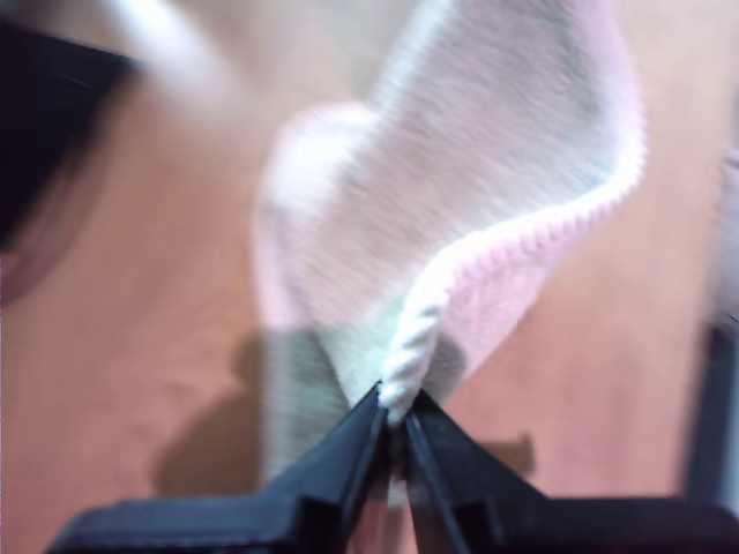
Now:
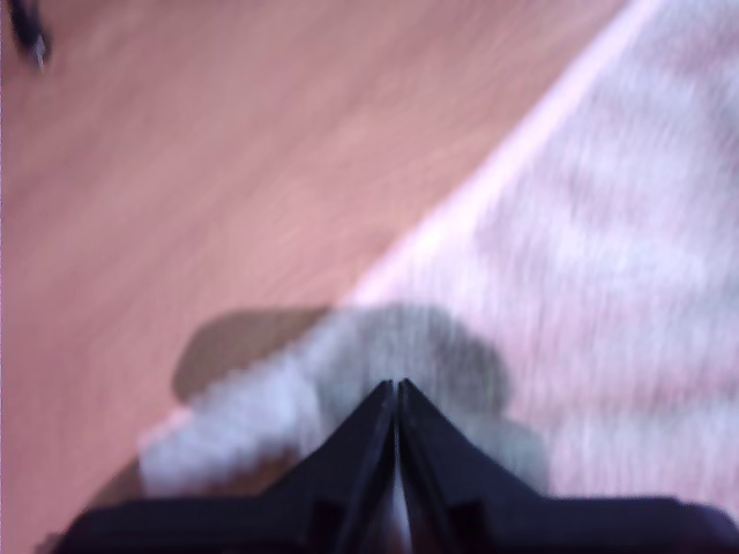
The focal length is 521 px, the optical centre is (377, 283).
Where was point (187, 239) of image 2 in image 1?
[51, 470]
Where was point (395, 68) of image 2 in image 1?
[131, 326]
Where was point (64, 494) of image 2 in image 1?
out of view
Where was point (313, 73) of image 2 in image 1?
[87, 344]
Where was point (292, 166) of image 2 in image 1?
[93, 406]
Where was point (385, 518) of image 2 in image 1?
on the gripper
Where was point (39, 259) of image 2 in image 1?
out of view
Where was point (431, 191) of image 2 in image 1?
[169, 393]
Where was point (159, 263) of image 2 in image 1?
[42, 490]
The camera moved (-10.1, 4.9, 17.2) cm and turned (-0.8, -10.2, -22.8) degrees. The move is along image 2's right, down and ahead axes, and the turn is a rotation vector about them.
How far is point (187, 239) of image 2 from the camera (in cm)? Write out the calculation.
Same point in image 1: (51, 470)
Lens distortion: small
Corrected for the turn = (51, 470) rotated by (0.8, 10.2, 22.8) degrees = (128, 335)
Shift in y = 335 − 239 = 96 px
Pixels from centre = 335 − 283 = 52 px
Depth = (focal length × move down − pixels from centre × move ahead) / shift = (521 × 4.9 − 52 × 17.2) / 96 = (2552.9 − 894.4) / 96 = 1658.5 / 96 = 17.3 cm
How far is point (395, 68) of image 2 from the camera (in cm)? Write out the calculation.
Same point in image 1: (131, 326)
Lens distortion: small
Corrected for the turn = (131, 326) rotated by (0.8, 10.2, 22.8) degrees = (238, 241)
Shift in y = 241 − 68 = 173 px
Pixels from centre = 241 − 283 = -42 px
Depth = (focal length × move down − pixels from centre × move ahead) / shift = (521 × 4.9 − (-42) × 17.2) / 173 = (2552.9 − (-722.4)) / 173 = 3275.3 / 173 = 18.9 cm
